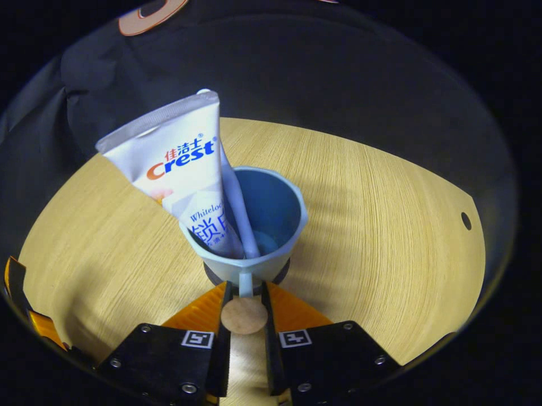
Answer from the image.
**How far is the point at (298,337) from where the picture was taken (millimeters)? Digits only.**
60

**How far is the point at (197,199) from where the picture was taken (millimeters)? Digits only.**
74

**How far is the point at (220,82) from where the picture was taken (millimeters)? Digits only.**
267

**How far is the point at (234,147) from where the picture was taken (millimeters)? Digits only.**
300

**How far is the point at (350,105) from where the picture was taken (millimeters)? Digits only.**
250

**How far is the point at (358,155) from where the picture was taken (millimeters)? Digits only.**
306

